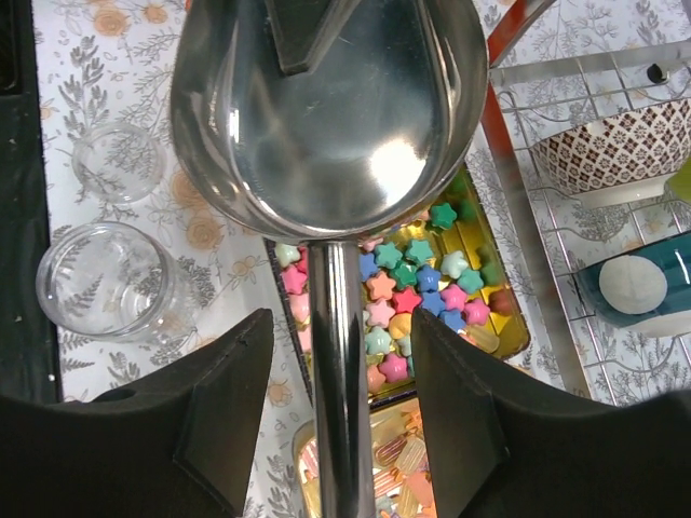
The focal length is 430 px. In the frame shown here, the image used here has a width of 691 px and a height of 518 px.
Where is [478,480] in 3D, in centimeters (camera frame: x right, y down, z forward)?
(2.3, 3.7, 7.2)

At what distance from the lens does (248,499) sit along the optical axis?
1.021ft

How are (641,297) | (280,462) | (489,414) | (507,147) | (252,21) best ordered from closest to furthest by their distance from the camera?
(489,414)
(252,21)
(641,297)
(280,462)
(507,147)

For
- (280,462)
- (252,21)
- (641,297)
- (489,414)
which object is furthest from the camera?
(280,462)

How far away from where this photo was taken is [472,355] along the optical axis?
99 mm

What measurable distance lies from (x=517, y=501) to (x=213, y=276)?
1.020ft

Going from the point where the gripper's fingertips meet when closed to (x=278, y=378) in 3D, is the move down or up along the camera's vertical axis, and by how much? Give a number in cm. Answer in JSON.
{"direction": "down", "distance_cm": 7.1}

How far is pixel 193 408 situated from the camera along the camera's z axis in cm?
7.1

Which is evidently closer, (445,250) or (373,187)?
(373,187)

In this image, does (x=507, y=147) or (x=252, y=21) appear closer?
(x=252, y=21)

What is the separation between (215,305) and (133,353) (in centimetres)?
6.9

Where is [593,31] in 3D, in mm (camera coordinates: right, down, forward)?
(279, -262, 473)

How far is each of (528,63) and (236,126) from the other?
42.7cm

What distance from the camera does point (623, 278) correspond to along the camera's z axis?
287 mm

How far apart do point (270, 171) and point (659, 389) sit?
1.411ft

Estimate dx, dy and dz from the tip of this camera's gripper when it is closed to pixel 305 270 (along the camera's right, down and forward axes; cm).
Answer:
(-3.1, -1.4, 18.7)

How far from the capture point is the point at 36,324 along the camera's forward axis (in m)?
0.313

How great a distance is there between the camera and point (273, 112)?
13.1 cm

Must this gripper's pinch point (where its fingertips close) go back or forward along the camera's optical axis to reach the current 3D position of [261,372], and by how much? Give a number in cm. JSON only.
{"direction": "back", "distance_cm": 2.4}

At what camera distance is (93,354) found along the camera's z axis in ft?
1.033

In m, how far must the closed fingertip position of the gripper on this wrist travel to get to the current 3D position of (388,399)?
0.167

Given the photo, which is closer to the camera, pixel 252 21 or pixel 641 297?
pixel 252 21

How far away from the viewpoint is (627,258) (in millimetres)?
283

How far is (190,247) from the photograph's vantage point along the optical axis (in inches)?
13.55

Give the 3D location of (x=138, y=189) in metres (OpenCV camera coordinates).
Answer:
(-0.171, -0.061, 0.347)

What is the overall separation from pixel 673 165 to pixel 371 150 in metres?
0.277

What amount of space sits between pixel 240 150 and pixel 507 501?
11.3 centimetres
